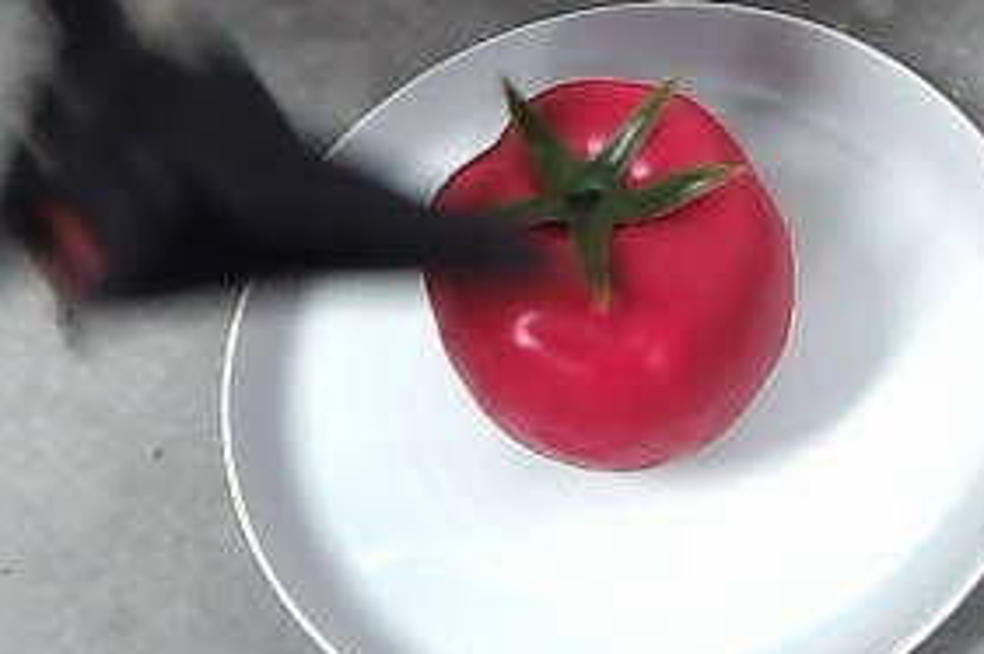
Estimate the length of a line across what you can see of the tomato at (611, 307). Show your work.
Actual size ≈ 8.1 cm
Opposite edges: (611, 82), (611, 466)
Size in pixels = 466 − 82 = 384 px
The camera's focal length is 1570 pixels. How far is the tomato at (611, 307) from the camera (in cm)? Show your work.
Distance = focal length × actual size / size in pixels = 1570 × 8.1 / 384 = 33.1 cm
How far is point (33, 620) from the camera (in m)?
0.402
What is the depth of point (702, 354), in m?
0.317
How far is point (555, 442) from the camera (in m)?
0.338
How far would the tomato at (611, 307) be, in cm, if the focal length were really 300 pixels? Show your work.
Distance = focal length × actual size / size in pixels = 300 × 8.1 / 384 = 6.3 cm
